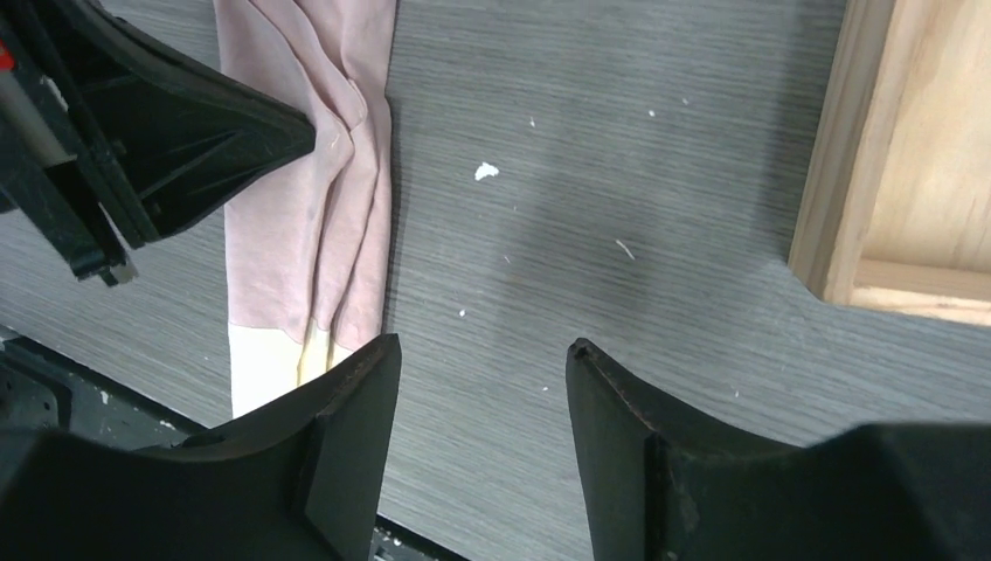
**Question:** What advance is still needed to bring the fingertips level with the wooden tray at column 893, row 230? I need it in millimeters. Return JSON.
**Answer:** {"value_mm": 35}

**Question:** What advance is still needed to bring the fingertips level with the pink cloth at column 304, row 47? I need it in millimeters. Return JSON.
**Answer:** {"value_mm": 147}

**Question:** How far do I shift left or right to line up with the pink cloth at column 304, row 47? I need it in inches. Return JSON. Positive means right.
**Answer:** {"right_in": -3.2}

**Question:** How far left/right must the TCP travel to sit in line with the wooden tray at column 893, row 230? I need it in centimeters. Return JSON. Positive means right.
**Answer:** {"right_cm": 13.4}

